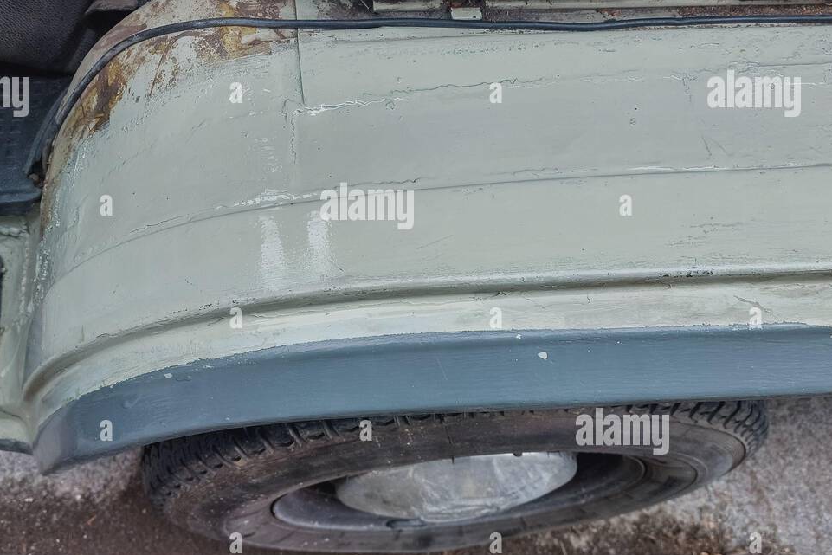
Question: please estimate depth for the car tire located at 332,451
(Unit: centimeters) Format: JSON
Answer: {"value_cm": 115.4}

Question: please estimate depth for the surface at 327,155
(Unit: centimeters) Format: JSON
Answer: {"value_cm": 106.4}

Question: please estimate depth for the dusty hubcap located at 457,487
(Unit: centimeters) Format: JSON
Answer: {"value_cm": 139.9}

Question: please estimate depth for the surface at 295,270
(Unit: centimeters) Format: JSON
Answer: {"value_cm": 103.2}

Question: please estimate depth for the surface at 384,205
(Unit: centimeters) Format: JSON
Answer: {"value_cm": 104.3}

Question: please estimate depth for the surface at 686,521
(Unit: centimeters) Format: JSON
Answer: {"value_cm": 160.4}

